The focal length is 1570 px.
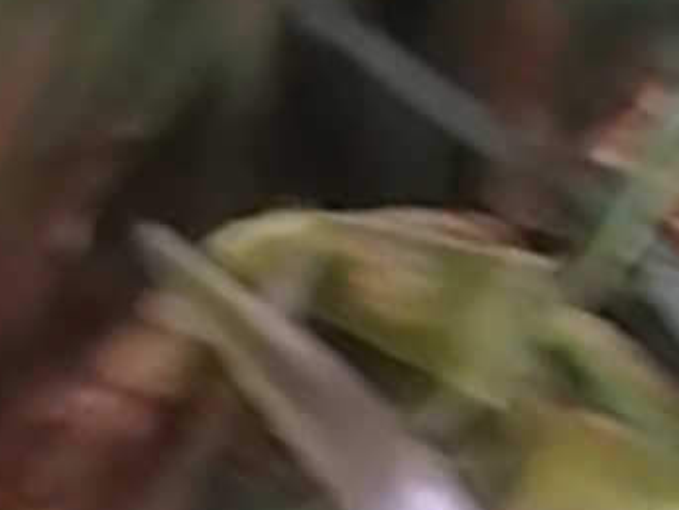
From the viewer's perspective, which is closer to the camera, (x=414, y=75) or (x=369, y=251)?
(x=369, y=251)

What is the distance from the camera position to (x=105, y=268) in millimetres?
745

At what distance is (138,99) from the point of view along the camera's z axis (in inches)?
29.77

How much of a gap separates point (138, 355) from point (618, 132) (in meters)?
0.25

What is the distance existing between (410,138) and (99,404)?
214 millimetres

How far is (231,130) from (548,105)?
15.7cm

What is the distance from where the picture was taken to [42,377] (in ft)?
2.39

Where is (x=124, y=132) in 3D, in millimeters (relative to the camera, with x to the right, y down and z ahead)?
(-104, -59, 755)

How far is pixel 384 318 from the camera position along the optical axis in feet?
2.29

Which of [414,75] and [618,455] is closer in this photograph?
[618,455]

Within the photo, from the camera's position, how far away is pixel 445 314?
694 millimetres

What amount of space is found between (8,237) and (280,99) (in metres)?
0.15

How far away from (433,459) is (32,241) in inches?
8.42

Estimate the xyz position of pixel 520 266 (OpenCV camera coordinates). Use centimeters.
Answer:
(7.7, 0.5, 68.9)

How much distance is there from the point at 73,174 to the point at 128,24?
7.8cm

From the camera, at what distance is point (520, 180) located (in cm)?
78.9

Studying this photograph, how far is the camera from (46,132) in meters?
0.74

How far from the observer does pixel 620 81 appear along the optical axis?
0.77 meters

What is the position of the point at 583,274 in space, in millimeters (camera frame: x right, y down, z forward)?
(108, 9, 714)

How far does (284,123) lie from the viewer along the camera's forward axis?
781mm
